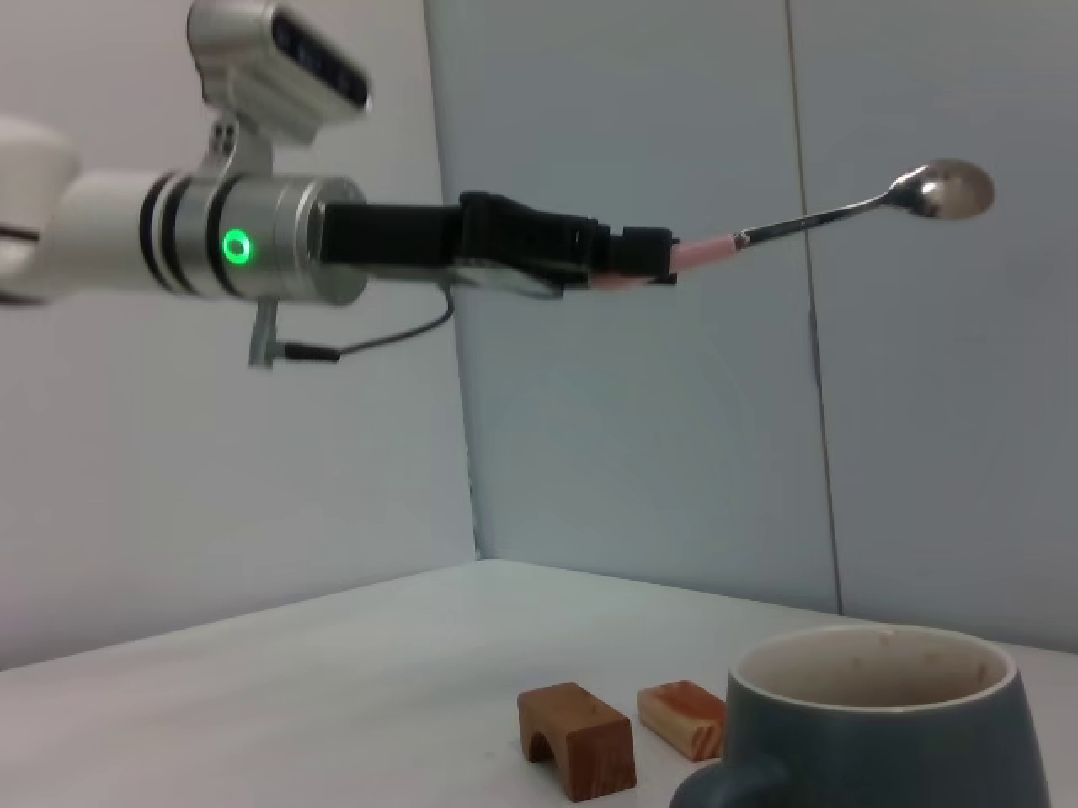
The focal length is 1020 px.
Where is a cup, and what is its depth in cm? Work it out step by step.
Pixel: (848, 716)
Edge pixels: (728, 716), (1029, 716)
Apparent size = 1029 − 728 = 301 px
Actual size ≈ 8.0 cm
Depth = focal length × actual size ÷ apparent size = 1020 × 8.0 ÷ 301 = 27.1 cm
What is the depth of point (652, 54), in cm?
74.5
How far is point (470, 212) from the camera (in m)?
0.411
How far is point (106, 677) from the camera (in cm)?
67.5
